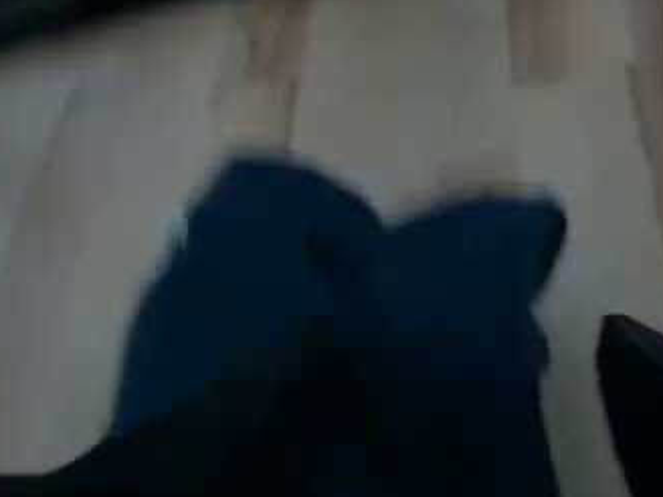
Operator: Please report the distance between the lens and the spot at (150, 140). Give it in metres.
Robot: 0.305
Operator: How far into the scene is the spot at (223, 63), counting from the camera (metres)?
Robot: 0.311
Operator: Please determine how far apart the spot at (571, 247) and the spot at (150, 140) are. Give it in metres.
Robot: 0.196
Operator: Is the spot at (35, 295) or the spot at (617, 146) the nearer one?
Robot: spot at (617, 146)
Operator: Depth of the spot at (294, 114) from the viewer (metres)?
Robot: 0.275
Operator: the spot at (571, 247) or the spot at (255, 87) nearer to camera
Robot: spot at (571, 247)
